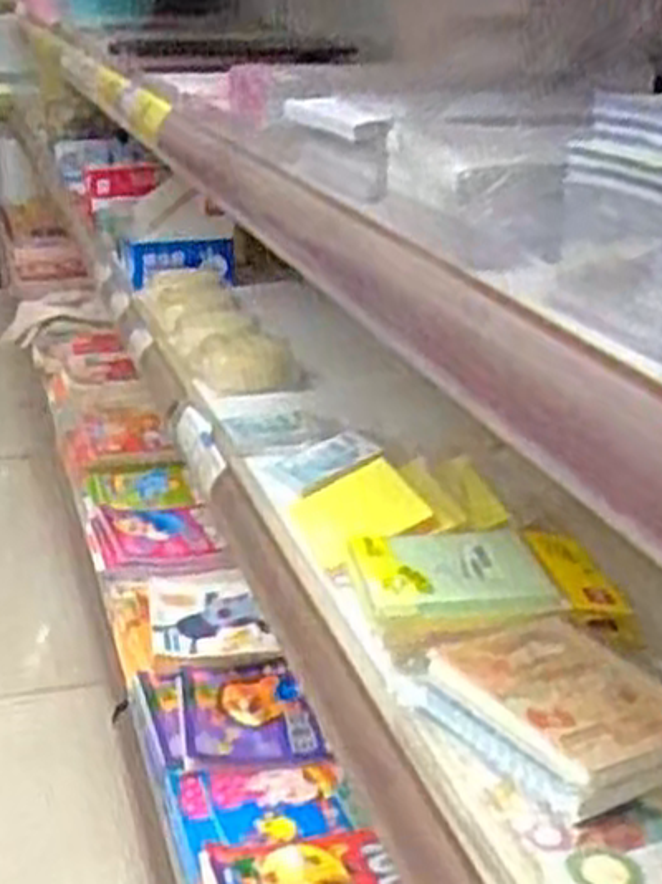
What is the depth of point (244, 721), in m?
1.050
